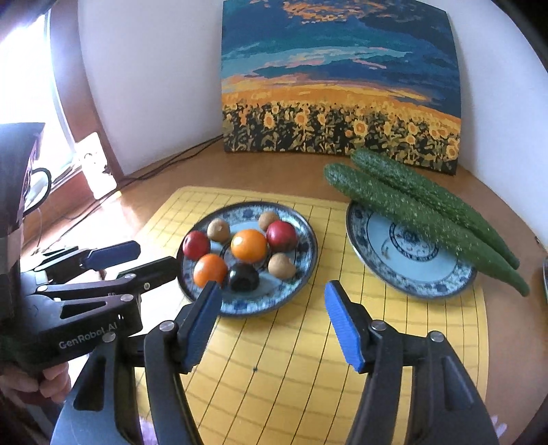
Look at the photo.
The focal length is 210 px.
1. If the camera's near clipping plane were pushed steadily outward, which of the dark fruit at (x=243, y=277) or the sunflower painting would get clipped first?
the dark fruit
2. If the arm carries something sideways from the sunflower painting to the dark fruit at (x=243, y=277), which direction does it move across the picture, right or left?
left
3. If the sunflower painting started tipping sideways toward the dark fruit at (x=243, y=277), which side of the sunflower painting, left or right as the camera sees it, would need a brace?
left
4. If they were matching objects, which would take up more pixels in this wrist-camera shot, the sunflower painting or the dark fruit at (x=243, y=277)?
the dark fruit
